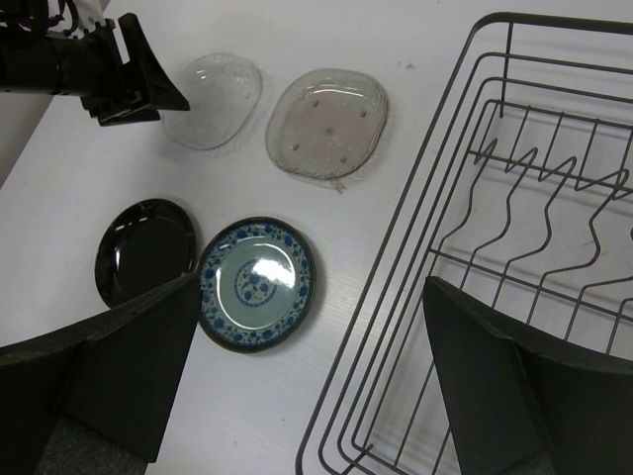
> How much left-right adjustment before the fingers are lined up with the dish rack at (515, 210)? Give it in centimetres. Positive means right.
19.1
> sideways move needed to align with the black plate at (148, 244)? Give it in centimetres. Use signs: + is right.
-22.4
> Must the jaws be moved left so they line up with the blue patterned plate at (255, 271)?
yes
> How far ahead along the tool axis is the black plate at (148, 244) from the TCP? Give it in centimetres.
23.0
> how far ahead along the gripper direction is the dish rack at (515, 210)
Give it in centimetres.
18.3
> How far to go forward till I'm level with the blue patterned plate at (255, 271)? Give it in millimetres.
173
